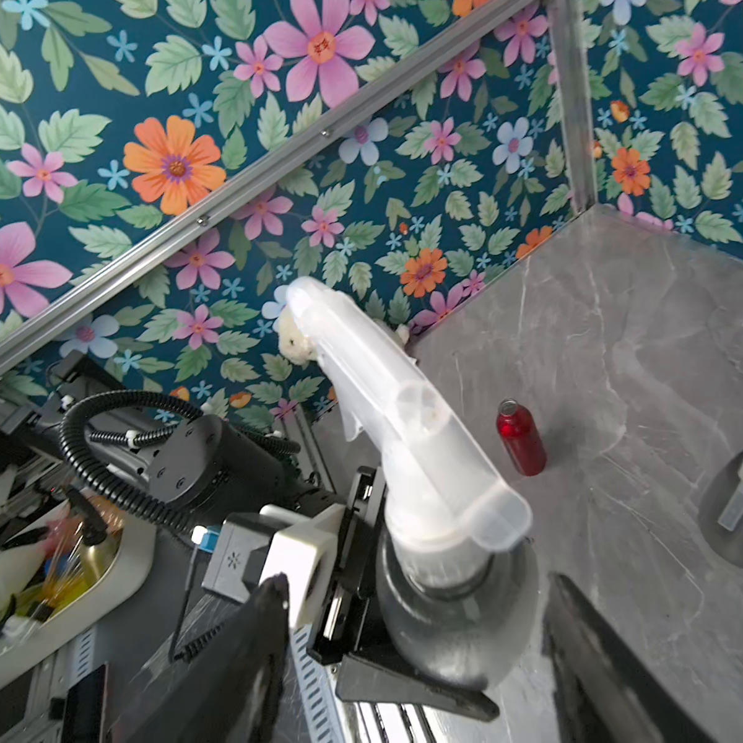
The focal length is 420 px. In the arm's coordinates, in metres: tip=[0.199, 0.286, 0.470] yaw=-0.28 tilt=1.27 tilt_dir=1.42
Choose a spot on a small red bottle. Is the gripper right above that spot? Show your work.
Small red bottle: at (521, 438)
Spot straight below the gripper: below the picture
Error right in the picture ≈ 0.008 m
Error up in the picture ≈ 0.274 m
Picture right, in the arm's axes = (cos(yaw), sin(yaw)) = (cos(-0.28), sin(-0.28)) = (0.961, -0.276)
Picture up, in the arm's axes = (-sin(yaw), cos(yaw)) = (0.276, 0.961)
Move = error right × picture right + error up × picture up = 0.008 × (0.961, -0.276) + 0.274 × (0.276, 0.961) = (0.083, 0.261) m
Target = tip + move = (0.199, 0.286) + (0.083, 0.261) = (0.282, 0.547) m
Distance to move = √(0.083² + 0.261²) = 0.274 m
Lined up (within 0.02 m)? 0.274 ≥ 0.02, so no
